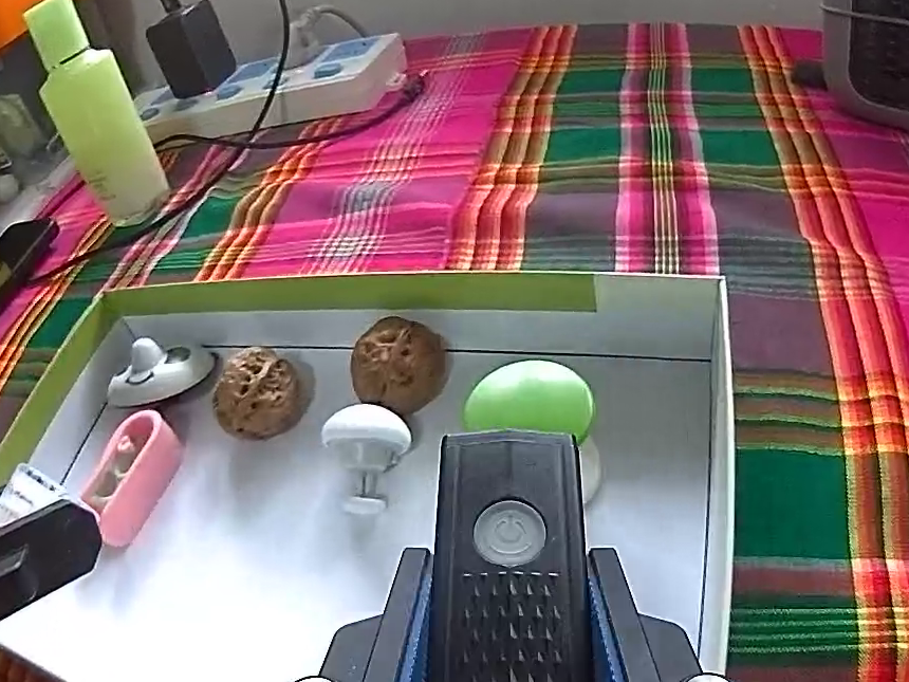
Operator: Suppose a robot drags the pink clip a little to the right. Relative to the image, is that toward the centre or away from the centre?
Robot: Toward the centre.
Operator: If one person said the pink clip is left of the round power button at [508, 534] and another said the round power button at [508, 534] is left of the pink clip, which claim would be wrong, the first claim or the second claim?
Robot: The second claim.
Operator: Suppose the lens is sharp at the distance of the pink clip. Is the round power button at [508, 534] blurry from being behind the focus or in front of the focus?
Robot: In front of the focus.
